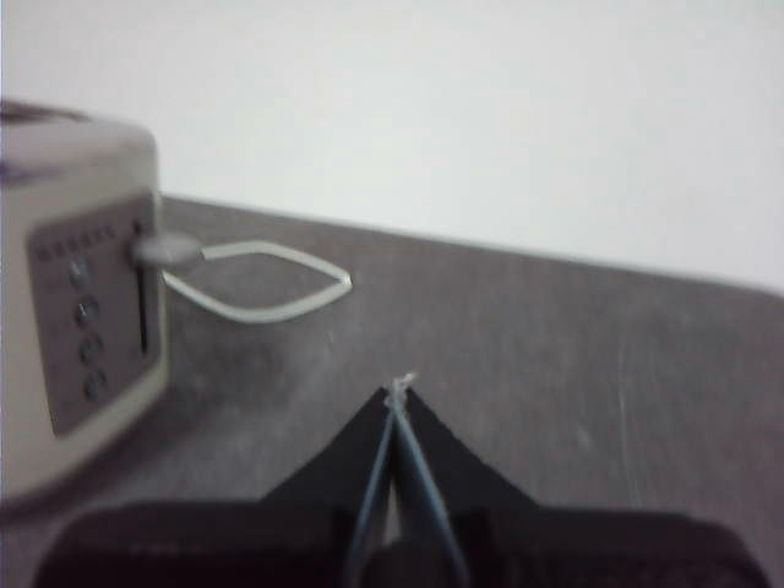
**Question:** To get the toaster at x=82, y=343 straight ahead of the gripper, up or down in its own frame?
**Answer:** In gripper coordinates, the vertical direction toward the toaster at x=82, y=343 is down.

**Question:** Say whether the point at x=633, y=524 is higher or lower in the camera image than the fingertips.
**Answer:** In the camera image, the point at x=633, y=524 appears lower than the fingertips.

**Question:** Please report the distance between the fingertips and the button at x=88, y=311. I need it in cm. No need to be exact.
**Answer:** The fingertips are 21 cm from the button at x=88, y=311.

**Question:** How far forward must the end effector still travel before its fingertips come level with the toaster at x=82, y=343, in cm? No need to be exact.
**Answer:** About 13 cm, forward only.

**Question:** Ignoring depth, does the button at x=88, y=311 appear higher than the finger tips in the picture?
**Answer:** Yes.

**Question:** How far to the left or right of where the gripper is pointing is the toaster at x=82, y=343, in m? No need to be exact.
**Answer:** From here, 0.15 m to the left.

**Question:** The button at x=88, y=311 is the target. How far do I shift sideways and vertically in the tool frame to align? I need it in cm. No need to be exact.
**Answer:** The in-plane displacement from the gripper axis to the button at x=88, y=311 amounts to 15 cm to the left and 3 cm down.

